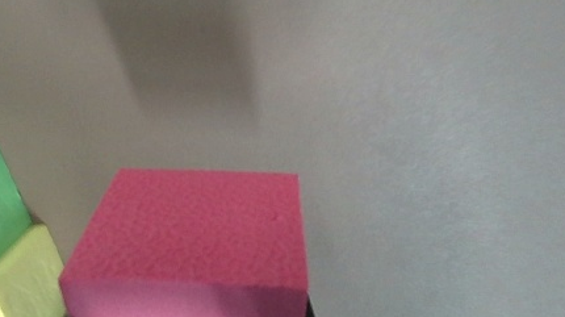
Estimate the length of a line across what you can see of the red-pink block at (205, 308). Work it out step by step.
Physical span ≈ 5.6 cm
Opposite edges: (67, 308), (305, 308)
Apparent span = 305 − 67 = 238 px
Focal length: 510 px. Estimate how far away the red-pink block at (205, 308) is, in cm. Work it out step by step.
Distance = focal length × physical span / apparent span = 510 × 5.6 / 238 = 12.0 cm
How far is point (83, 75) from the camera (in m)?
0.28
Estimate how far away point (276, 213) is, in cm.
14.2
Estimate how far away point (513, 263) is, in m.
0.29
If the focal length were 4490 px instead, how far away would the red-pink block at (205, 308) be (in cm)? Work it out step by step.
Distance = focal length × physical span / apparent span = 4490 × 5.6 / 238 = 105.6 cm
